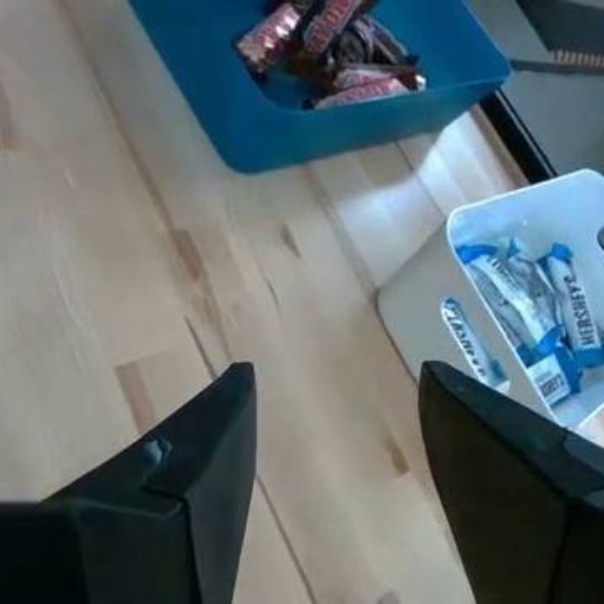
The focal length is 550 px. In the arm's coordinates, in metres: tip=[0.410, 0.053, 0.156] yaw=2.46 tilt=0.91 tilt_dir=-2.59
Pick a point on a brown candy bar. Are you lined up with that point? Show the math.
Brown candy bar: at (260, 47)
Spot straight below the gripper: (180, 501)
Gap right in the picture ≈ 0.020 m
Gap up in the picture ≈ 0.294 m
Picture right, in the arm's axes = (cos(yaw), sin(yaw)) = (cos(2.46), sin(2.46)) = (-0.777, 0.630)
Picture up, in the arm's axes = (-sin(yaw), cos(yaw)) = (-0.630, -0.777)
Move = gap right × picture right + gap up × picture up = 0.020 × (-0.777, 0.630) + 0.294 × (-0.630, -0.777) = (-0.201, -0.216) m
Target = tip + move = (0.410, 0.053) + (-0.201, -0.216) = (0.209, -0.163) m
Distance to move = √((-0.201)² + (-0.216)²) = 0.295 m
Lined up (within 0.02 m)? 0.295 ≥ 0.02, so no
